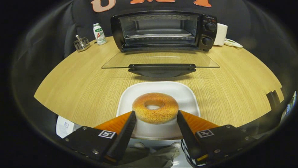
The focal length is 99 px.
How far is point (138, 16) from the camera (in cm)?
26.9
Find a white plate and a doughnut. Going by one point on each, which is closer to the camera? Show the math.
White plate: pixel (182, 94), depth ≈ 18.8 cm
Doughnut: pixel (155, 112), depth ≈ 14.0 cm
Comparison: 14.0 < 18.8
Answer: doughnut
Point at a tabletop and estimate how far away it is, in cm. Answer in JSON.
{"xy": [81, 87], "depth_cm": 22.9}
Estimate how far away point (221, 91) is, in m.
0.19
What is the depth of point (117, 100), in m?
0.19
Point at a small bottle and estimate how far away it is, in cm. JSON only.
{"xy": [99, 34], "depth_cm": 48.4}
